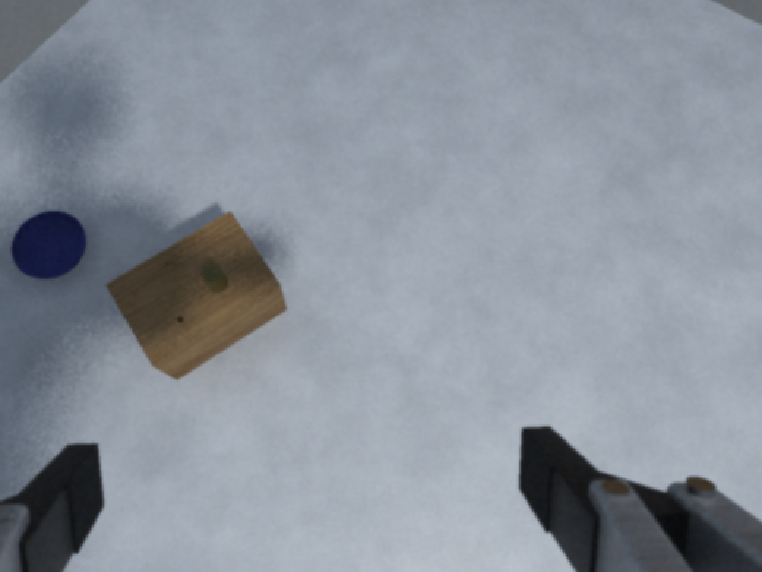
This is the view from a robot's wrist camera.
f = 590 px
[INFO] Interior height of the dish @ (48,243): 0.7cm
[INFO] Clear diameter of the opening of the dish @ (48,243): 5.9cm
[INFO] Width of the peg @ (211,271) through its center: 1.5cm
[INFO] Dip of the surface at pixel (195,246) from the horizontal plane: 0 degrees
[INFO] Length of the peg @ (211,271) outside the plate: 2.5cm
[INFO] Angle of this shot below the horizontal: 72 degrees
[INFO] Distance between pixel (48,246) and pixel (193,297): 17.5cm
